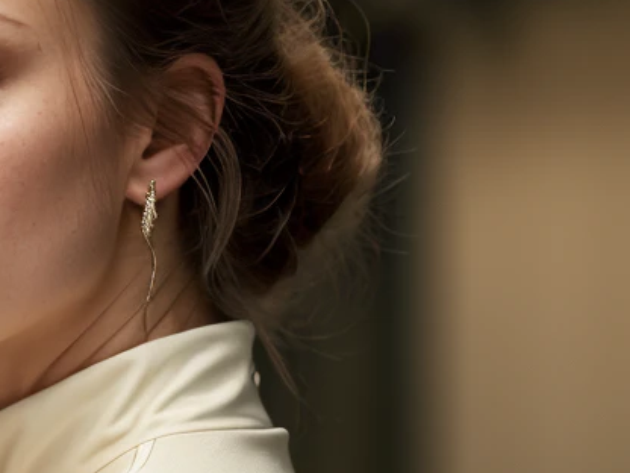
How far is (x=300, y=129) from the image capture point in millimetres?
1144

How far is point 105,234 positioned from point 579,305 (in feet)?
10.7

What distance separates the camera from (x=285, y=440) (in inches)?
39.7

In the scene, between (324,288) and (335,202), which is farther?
(324,288)

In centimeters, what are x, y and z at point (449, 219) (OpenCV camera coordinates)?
(38, -5, 423)

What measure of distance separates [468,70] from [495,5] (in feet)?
0.64

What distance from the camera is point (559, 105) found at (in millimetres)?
4173

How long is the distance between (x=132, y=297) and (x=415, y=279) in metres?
3.20

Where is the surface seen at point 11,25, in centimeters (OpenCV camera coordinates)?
(-19, -13, 89)

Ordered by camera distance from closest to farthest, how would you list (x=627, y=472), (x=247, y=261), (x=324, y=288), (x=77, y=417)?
(x=77, y=417)
(x=247, y=261)
(x=324, y=288)
(x=627, y=472)

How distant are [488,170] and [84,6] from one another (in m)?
3.37

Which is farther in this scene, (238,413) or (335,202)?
(335,202)

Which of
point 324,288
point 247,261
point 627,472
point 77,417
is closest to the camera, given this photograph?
point 77,417

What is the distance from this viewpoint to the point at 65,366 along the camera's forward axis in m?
0.99

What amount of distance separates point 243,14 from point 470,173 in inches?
128

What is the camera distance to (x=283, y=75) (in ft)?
3.63

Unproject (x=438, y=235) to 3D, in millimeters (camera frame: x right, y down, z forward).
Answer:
(344, -3, 4208)

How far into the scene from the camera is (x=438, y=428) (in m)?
4.18

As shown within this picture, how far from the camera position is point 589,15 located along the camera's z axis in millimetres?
4101

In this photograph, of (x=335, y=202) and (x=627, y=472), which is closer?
(x=335, y=202)

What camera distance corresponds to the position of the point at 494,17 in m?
4.20

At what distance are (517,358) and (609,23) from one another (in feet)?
3.13

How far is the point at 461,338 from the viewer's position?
421 centimetres
